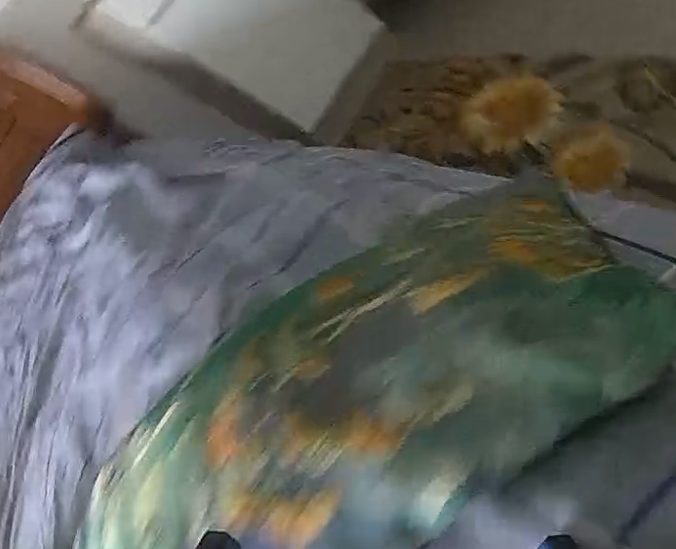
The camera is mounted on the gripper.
Input: At what distance from the camera does the point at (643,87) appear? Answer in cm.
Output: 102.5 cm.
Input: I need to know which is nearer the camera, the point at (172,289) or the point at (529,137).
Output: The point at (172,289).
Input: I want to know how far the point at (19,201) is from the camera. Answer in cm.
Output: 152.4 cm.
